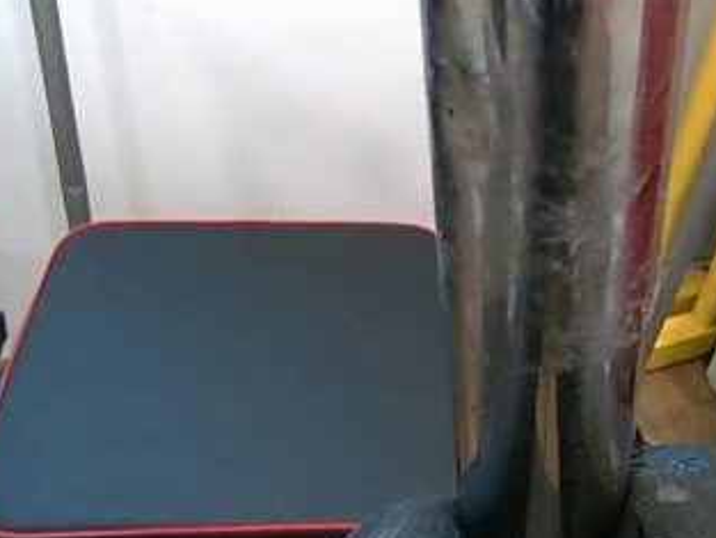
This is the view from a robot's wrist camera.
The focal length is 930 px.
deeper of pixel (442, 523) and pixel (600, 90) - pixel (442, 523)
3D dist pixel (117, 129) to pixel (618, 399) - 1042 millimetres
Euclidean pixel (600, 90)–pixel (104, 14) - 980 millimetres
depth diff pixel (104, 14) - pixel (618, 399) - 898 millimetres
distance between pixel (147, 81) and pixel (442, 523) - 1000 millimetres
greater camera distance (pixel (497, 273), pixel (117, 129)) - pixel (117, 129)
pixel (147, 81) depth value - 1031 millimetres
